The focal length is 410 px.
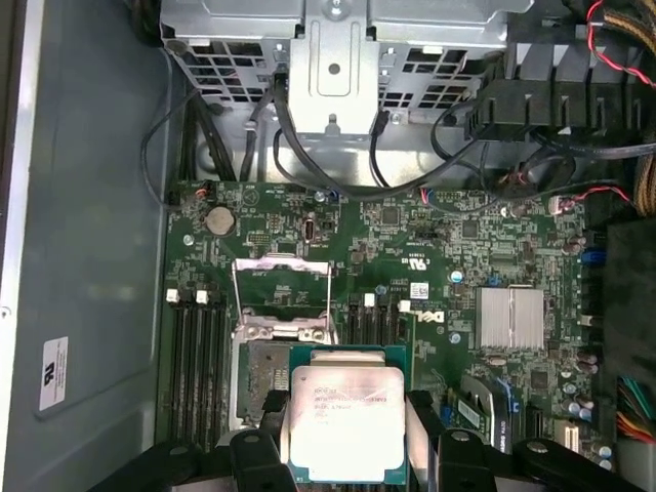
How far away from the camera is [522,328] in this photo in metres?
0.281

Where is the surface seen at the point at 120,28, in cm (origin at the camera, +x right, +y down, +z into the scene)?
(-11.4, -12.3, 22.3)

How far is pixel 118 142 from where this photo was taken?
228mm

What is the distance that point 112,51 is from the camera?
0.217 meters

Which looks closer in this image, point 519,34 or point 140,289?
point 519,34

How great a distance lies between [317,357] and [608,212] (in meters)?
0.234

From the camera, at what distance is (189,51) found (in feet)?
0.782

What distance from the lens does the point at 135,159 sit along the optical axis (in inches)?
9.85

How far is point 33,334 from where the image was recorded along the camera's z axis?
6.47 inches

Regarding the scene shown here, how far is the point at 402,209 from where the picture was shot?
29.6 centimetres

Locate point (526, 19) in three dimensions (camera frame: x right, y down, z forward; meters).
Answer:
(0.109, -0.125, 0.218)

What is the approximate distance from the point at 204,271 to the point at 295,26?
0.171m

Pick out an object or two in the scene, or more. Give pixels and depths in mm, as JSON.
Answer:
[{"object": "cpu cover", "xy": [282, 264], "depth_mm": 294}, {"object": "silver finned heatsink", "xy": [509, 318], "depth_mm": 281}]

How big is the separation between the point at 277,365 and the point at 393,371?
5.89 inches

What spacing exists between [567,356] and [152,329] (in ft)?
0.968

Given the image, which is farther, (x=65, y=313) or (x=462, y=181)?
(x=462, y=181)

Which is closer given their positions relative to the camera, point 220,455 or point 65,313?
point 220,455

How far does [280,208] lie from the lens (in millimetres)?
297
